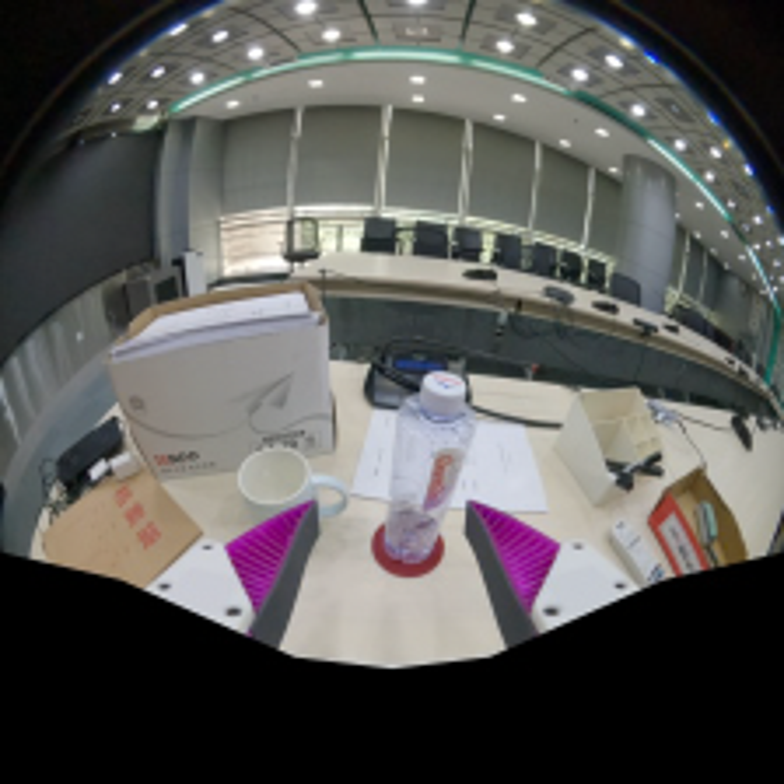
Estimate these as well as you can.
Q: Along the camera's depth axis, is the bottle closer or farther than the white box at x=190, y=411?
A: Closer
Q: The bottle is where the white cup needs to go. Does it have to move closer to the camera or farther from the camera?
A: Closer
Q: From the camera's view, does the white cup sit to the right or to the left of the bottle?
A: Left
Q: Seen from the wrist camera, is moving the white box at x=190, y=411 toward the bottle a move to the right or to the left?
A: Right
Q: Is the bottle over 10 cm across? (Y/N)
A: N
